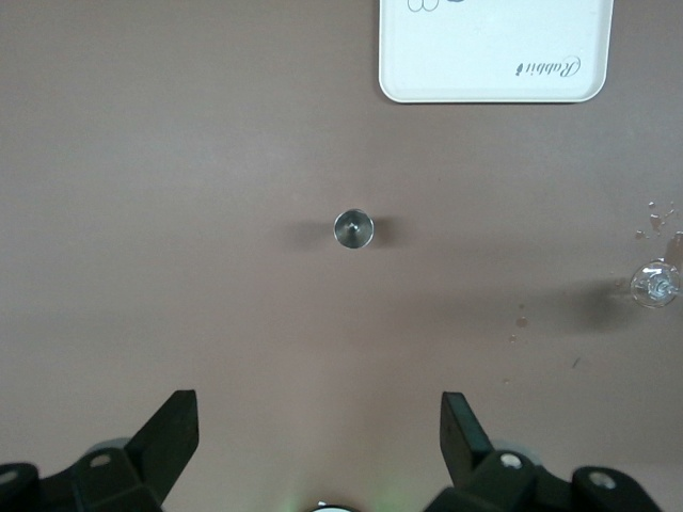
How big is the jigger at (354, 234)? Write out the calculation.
Real size ≈ 5.8 cm
Opposite edges: (354, 209), (354, 249)
Apparent size = 249 - 209 = 40 px
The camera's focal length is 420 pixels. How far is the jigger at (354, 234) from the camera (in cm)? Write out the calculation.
Distance = focal length × real size / apparent size = 420 × 5.8 / 40 = 60.9 cm
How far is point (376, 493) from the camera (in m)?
0.684
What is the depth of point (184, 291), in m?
0.638
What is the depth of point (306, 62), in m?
0.577
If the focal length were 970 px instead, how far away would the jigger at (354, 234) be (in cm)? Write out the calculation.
Distance = focal length × real size / apparent size = 970 × 5.8 / 40 = 140.7 cm
